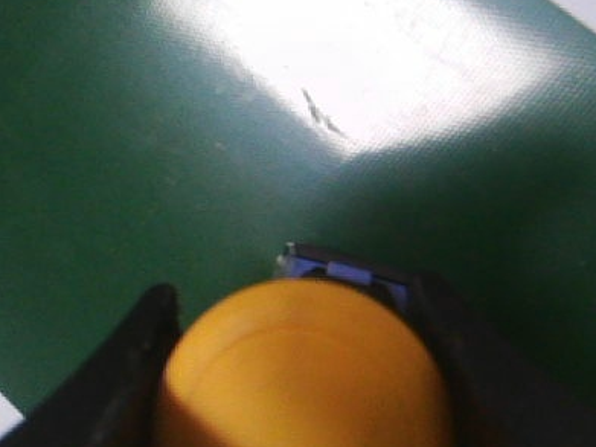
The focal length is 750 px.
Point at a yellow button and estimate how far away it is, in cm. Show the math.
Pixel: (302, 406)
Opposite edges: (159, 398), (447, 398)
Size in pixels = 447 − 159 = 288 px
True size ≈ 3.4 cm
Depth = focal length × true size / size in pixels = 750 × 3.4 / 288 = 8.9 cm
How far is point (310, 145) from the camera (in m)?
0.17
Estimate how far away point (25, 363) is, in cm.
17.7
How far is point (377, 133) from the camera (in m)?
0.17
